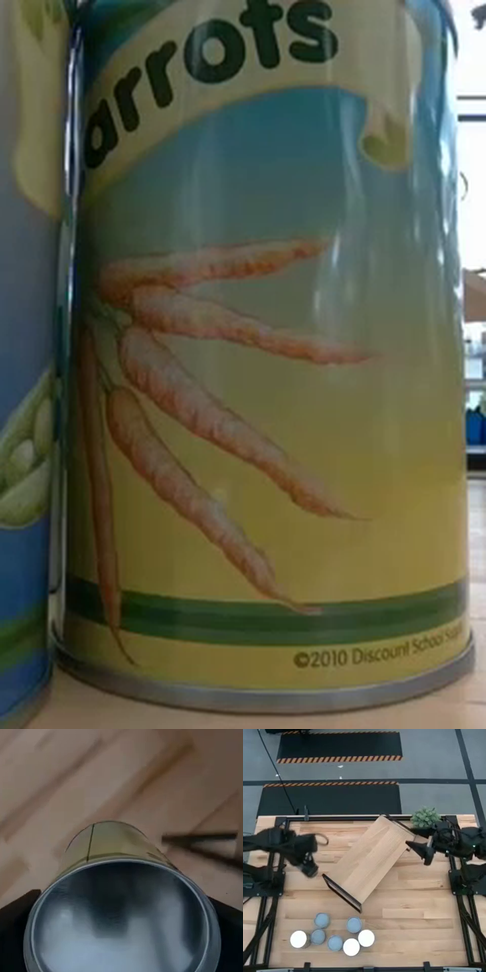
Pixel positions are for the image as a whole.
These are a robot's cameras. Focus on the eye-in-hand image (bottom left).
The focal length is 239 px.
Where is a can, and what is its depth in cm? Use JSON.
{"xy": [118, 928], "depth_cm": 10.6}
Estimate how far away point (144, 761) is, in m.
0.26
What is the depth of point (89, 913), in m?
0.10
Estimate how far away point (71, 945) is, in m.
0.10
